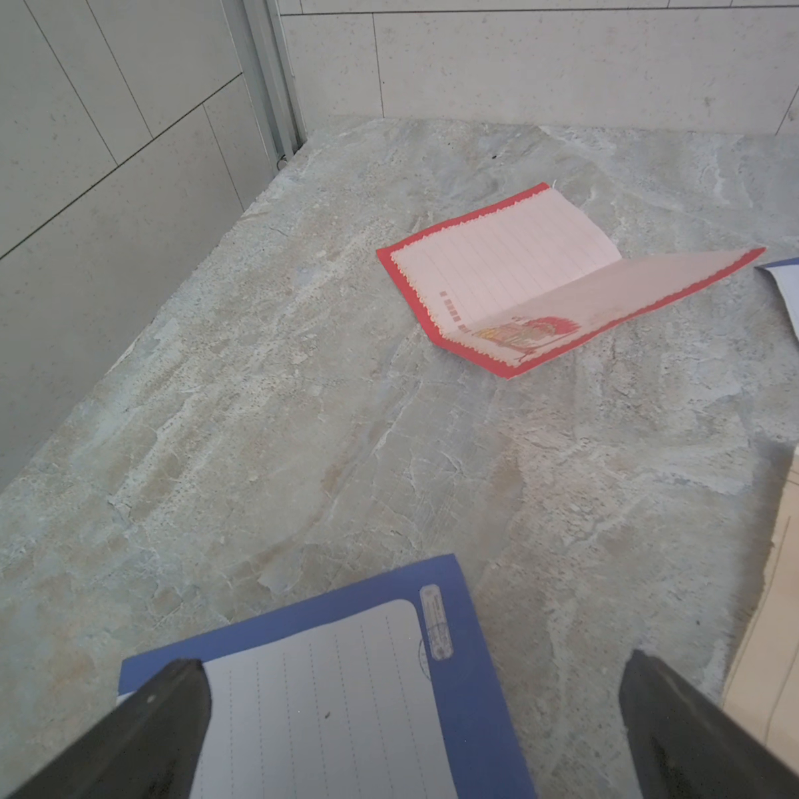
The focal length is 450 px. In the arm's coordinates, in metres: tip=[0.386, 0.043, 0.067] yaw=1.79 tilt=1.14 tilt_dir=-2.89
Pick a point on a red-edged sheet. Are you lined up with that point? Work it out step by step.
Red-edged sheet: pixel (501, 277)
Where the gripper would land if it went straight down: (430, 712)
Error right in the picture ≈ 0.044 m
Error up in the picture ≈ 0.194 m
Picture right, in the arm's axes = (cos(yaw), sin(yaw)) = (cos(1.79), sin(1.79)) = (-0.217, 0.976)
Picture up, in the arm's axes = (-sin(yaw), cos(yaw)) = (-0.976, -0.217)
Move = error right × picture right + error up × picture up = 0.044 × (-0.217, 0.976) + 0.194 × (-0.976, -0.217) = (-0.199, 0.001) m
Target = tip + move = (0.386, 0.043) + (-0.199, 0.001) = (0.187, 0.044) m
Distance to move = √((-0.199)² + 0.001²) = 0.199 m
Lined up (within 0.02 m)? 0.199 ≥ 0.02, so no
